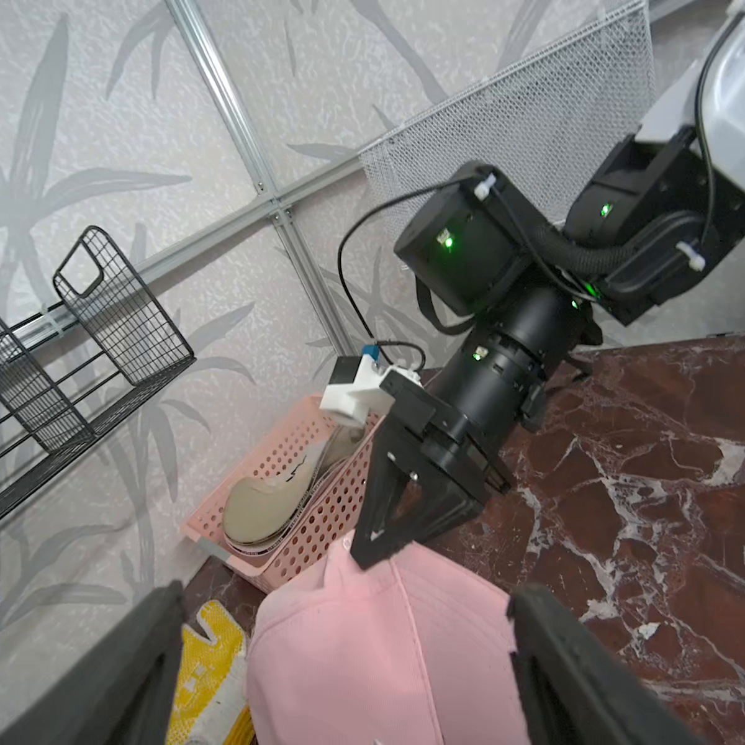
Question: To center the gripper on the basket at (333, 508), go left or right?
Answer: Left

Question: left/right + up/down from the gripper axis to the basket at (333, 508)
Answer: 0.015 m to the left, then 0.294 m down

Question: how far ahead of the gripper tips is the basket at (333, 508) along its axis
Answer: 0.334 m

